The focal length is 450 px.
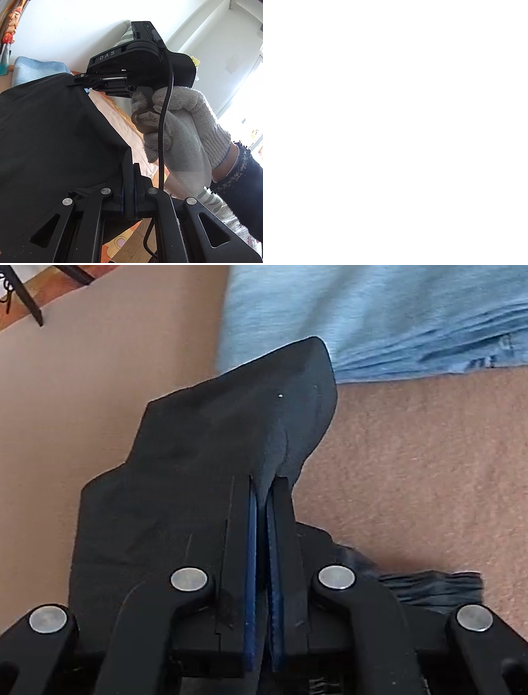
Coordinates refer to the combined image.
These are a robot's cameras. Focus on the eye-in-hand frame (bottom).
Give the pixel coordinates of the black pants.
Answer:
(220,426)

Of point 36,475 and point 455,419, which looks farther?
point 36,475

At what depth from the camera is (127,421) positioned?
35.3 centimetres

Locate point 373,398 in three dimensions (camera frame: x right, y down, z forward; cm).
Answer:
(6.5, -4.7, 26.1)

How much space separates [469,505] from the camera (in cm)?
21.8

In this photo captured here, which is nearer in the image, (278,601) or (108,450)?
(278,601)

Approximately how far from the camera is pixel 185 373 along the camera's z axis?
338 mm

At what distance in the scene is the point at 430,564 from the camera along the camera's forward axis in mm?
218

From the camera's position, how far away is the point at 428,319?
0.686 feet

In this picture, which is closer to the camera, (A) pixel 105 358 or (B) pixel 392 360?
(B) pixel 392 360

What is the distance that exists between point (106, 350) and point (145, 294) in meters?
0.07

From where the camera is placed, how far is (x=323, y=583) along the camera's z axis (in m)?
0.08

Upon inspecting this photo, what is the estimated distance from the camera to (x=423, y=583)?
0.19m

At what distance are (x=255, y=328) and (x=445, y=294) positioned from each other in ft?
0.38

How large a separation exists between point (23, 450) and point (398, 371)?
1.207 feet

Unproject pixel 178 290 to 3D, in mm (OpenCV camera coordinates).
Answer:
(-78, -168, 377)

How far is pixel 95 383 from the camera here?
39.1cm

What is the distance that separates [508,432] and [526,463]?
0.065 ft
